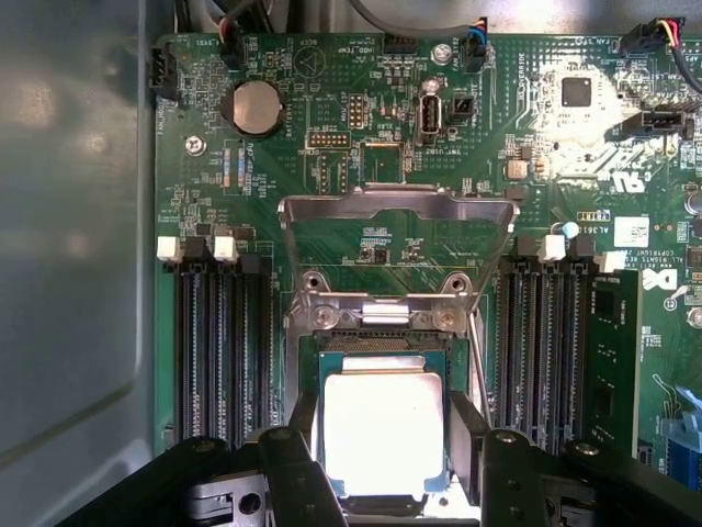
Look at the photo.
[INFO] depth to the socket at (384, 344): 16.2 centimeters
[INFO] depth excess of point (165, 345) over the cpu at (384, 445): 2.8 centimeters
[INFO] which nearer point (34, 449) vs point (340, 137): Point (34, 449)
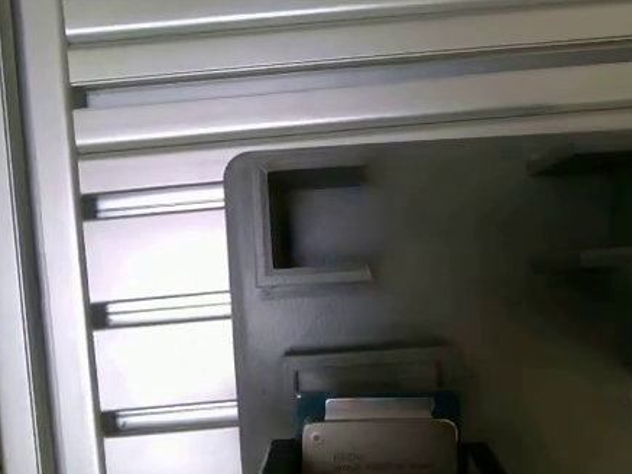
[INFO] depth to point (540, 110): 20.6 centimeters
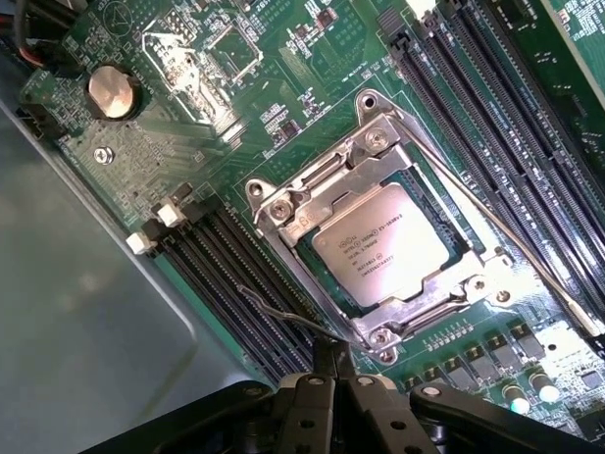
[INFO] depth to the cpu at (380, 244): 15.1 centimeters
